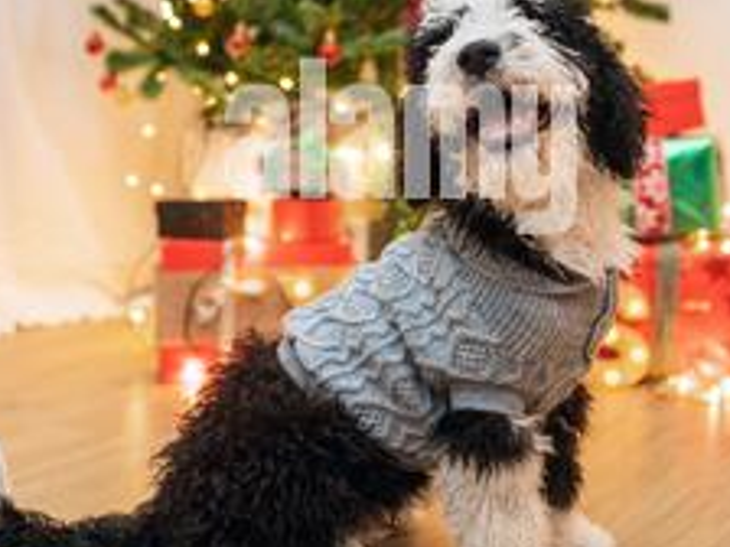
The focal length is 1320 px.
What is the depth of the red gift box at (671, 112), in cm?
304.3
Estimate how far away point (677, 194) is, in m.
2.863
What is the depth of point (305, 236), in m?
2.875
